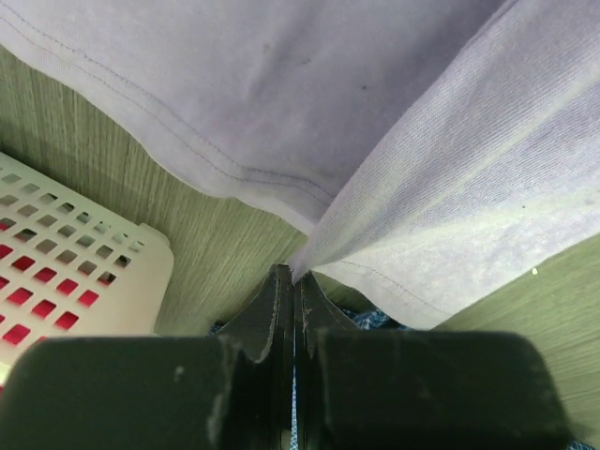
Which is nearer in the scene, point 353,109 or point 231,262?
point 353,109

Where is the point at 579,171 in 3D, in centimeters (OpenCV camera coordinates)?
(9.4, -1.9, 12.2)

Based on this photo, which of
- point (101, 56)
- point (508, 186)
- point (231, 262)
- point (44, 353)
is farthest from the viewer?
point (231, 262)

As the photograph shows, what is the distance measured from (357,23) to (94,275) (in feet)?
0.529

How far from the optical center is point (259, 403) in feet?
0.183

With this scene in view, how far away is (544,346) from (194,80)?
0.220 metres

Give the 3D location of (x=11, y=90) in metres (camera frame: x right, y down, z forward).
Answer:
(-0.144, -0.068, 0.182)

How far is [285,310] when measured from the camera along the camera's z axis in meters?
0.094

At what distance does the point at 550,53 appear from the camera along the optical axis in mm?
102

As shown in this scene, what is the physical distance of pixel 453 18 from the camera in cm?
10.9

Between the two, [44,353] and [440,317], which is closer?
[44,353]

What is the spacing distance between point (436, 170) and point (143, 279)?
0.512 ft

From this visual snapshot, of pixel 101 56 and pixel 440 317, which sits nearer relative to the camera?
pixel 101 56

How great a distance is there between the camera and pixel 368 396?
31 millimetres

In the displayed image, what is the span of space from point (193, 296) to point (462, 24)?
0.764 ft

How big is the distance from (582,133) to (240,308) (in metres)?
0.216

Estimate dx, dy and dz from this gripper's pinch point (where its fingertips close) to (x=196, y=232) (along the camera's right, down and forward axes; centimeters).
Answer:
(-5.8, -1.5, 6.7)

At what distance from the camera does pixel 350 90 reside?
133 mm

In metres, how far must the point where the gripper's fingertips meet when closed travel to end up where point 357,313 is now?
0.086

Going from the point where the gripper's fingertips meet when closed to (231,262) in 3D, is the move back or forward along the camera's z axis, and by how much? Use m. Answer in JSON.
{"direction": "forward", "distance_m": 0.078}

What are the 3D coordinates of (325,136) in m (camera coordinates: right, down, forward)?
(0.010, -0.037, 0.149)

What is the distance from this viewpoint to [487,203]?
0.442ft

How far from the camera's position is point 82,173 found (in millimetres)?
210

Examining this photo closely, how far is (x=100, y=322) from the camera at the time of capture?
16.5 cm

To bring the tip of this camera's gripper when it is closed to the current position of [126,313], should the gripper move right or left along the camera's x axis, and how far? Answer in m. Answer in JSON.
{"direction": "left", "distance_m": 0.082}

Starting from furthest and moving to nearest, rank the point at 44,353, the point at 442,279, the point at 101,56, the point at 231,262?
the point at 231,262, the point at 442,279, the point at 101,56, the point at 44,353

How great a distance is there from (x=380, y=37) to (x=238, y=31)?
0.050 metres
